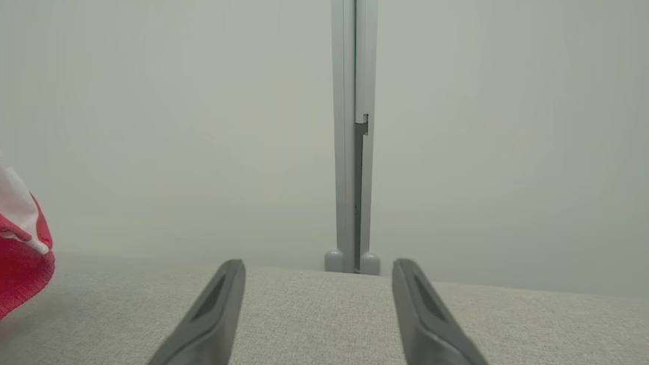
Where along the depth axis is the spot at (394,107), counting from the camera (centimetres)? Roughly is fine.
about 64 cm

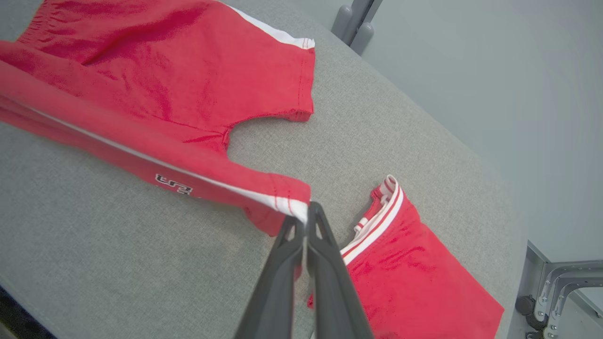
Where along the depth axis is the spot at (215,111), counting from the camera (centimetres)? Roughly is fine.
about 24 cm

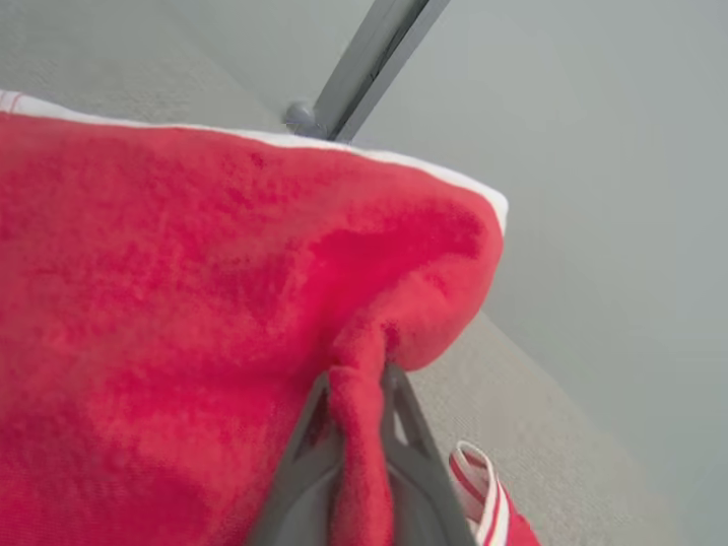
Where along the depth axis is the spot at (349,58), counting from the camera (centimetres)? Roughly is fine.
about 64 cm

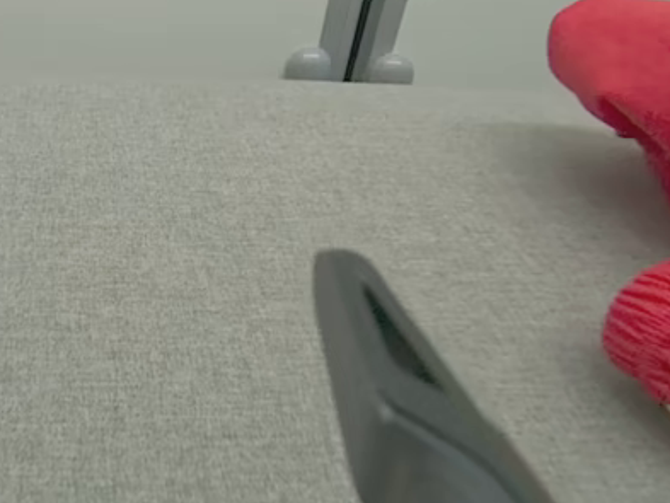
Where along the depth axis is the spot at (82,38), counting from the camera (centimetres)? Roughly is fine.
about 67 cm

